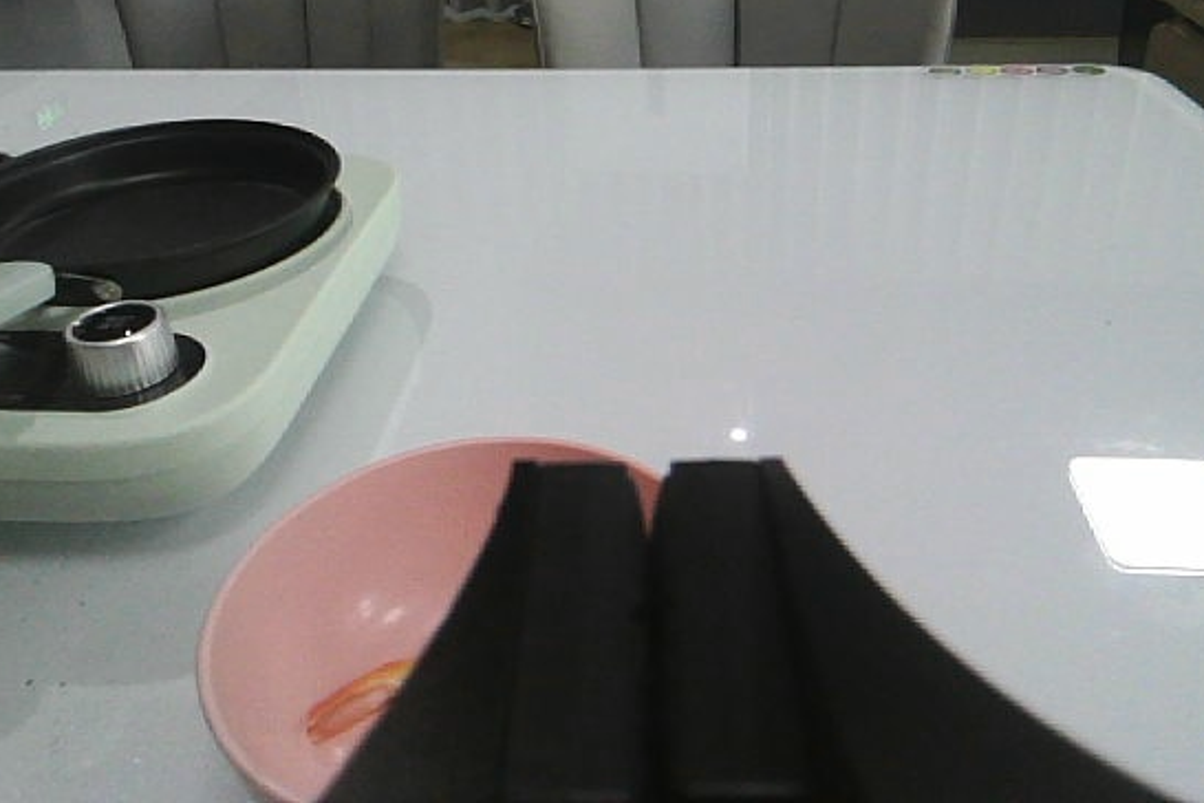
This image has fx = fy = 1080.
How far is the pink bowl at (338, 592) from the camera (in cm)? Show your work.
Actual span: about 12.6 cm
Edge pixels: (212, 731), (559, 441)
Span in pixels = sqrt((559 - 212)^2 + (731 - 441)^2) = 452 px
Depth = focal length * actual span / span in pixels = 1080 * 12.6 / 452 = 30.1 cm
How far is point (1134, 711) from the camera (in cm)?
31.4
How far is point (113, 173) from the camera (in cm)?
54.0
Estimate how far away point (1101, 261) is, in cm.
57.0
